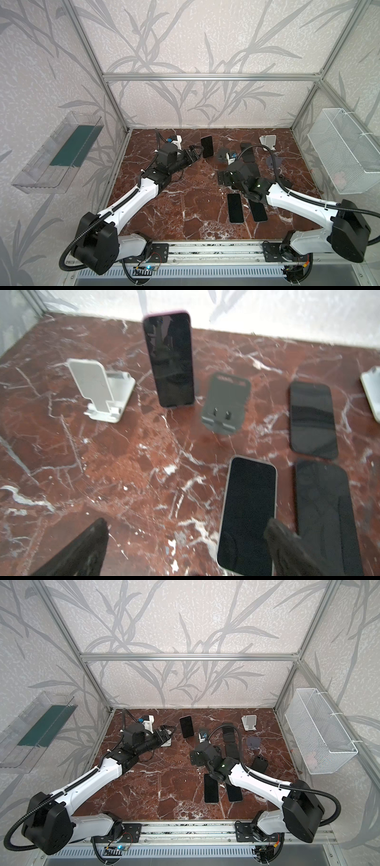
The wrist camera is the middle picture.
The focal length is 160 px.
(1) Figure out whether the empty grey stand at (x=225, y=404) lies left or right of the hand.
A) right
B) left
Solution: A
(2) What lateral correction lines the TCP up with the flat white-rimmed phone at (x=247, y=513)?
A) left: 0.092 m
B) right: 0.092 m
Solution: B
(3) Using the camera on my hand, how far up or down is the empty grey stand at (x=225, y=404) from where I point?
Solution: up: 0.014 m
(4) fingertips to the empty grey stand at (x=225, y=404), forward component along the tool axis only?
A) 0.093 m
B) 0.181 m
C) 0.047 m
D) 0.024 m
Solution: B
